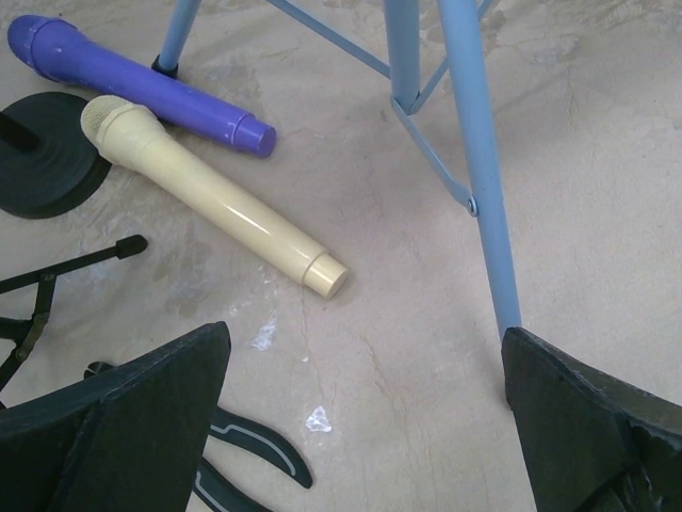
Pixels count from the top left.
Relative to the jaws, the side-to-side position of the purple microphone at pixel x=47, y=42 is 0.262 meters to the left.
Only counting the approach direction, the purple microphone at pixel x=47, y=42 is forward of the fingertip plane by 0.286 meters.
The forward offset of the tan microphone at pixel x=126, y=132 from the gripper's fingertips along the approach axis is 0.211 meters.
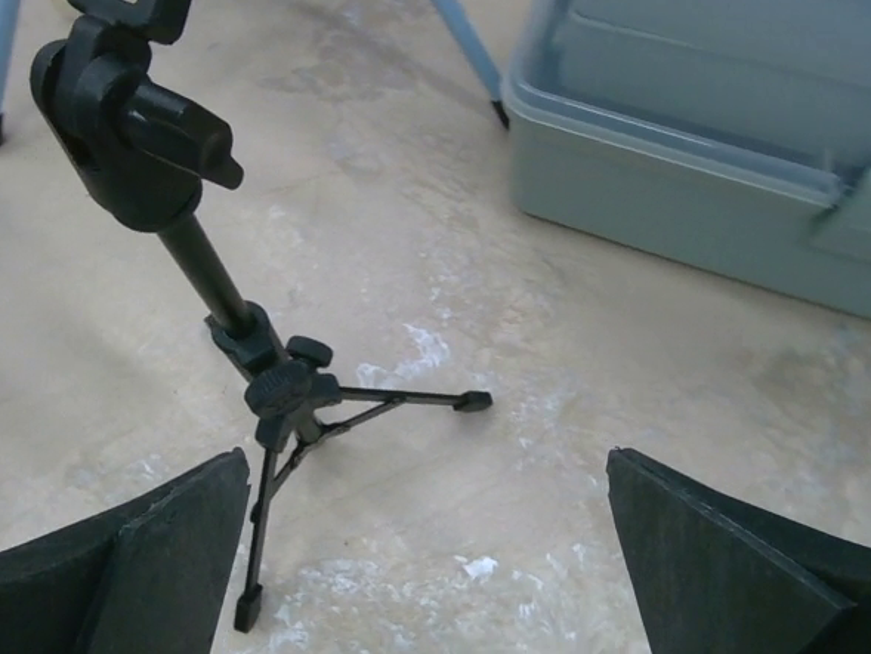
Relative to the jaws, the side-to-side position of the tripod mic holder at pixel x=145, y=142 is 0.051 meters to the left.
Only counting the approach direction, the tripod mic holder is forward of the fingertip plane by 0.023 meters.
